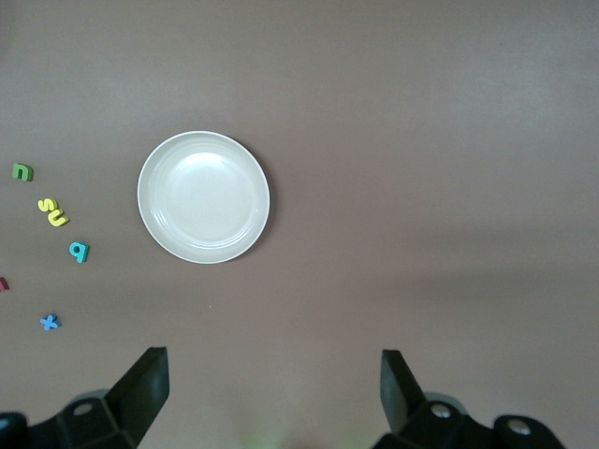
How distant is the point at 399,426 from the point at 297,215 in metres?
0.450

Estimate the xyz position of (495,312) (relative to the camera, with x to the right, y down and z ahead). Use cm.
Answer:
(31.1, 14.0, 57.8)

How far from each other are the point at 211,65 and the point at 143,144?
15.6 centimetres

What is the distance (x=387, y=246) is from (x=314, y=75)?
277 mm

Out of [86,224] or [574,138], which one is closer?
[574,138]

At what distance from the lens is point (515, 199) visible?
540mm

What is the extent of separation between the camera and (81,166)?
0.558m

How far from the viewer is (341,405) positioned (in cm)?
62.7

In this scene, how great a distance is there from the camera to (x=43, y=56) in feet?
1.724

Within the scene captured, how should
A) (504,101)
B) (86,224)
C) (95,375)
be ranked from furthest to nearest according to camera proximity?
(95,375) > (86,224) > (504,101)

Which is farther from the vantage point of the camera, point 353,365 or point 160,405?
point 353,365

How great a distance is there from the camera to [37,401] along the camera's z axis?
65.3 cm

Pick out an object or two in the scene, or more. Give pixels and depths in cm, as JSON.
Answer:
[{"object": "beige plate", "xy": [204, 196], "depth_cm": 55.4}]

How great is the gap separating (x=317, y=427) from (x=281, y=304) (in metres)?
0.244

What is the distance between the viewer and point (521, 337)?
0.585 meters

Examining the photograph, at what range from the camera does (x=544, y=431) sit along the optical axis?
0.094m

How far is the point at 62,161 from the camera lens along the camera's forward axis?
55.7cm

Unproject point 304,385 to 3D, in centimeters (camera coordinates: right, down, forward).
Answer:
(0.5, 27.6, 62.2)
